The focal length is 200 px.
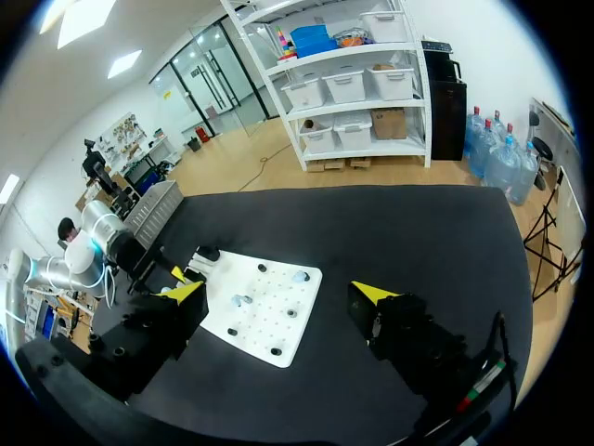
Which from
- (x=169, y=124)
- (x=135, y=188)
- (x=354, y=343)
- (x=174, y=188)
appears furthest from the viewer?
(x=169, y=124)

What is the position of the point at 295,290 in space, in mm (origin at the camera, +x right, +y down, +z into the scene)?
(15, 110, 281)

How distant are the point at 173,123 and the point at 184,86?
1.102 m

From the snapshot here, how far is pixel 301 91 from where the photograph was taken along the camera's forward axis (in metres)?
1.256

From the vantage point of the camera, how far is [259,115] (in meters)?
3.420

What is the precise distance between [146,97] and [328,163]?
4.625 m

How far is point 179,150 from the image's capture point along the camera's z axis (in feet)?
13.827

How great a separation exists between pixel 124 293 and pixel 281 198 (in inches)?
22.94

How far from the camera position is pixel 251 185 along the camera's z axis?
6.663 ft

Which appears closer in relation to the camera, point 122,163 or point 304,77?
point 304,77

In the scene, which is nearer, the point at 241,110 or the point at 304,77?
the point at 304,77

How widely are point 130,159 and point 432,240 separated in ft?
15.553

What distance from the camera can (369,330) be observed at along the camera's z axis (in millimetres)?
77

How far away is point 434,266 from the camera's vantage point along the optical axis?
0.217 m

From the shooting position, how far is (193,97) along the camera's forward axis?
3393mm

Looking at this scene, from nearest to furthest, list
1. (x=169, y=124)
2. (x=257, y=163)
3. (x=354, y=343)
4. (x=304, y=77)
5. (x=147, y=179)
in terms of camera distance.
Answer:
(x=354, y=343), (x=304, y=77), (x=257, y=163), (x=147, y=179), (x=169, y=124)

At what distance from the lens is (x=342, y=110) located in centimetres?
124.2

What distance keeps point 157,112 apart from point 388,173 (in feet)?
16.220

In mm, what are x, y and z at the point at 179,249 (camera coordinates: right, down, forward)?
(-285, 88, 471)

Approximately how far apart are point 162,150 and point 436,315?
16.562ft

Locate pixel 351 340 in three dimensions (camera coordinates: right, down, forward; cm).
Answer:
(8.4, 15.8, 20.5)

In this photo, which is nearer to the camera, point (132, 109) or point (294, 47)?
point (294, 47)

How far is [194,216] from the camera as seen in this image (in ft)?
1.816
